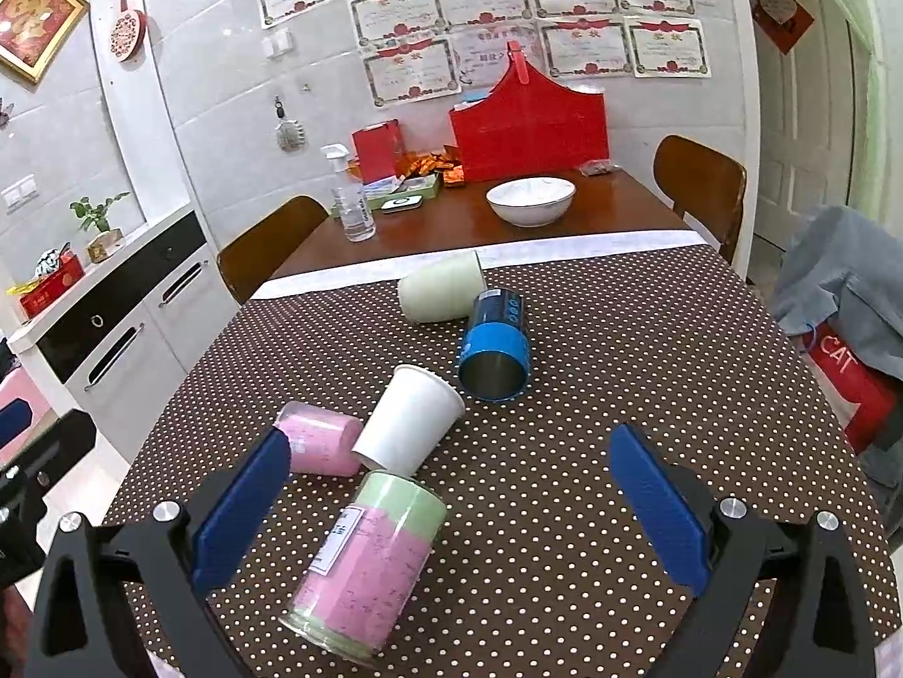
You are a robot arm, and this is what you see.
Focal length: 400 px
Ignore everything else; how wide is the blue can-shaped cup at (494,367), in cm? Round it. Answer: 6 centimetres
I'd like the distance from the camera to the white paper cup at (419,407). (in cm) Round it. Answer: 32 centimetres
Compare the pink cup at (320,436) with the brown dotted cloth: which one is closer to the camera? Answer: the brown dotted cloth
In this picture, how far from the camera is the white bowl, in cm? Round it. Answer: 66 centimetres
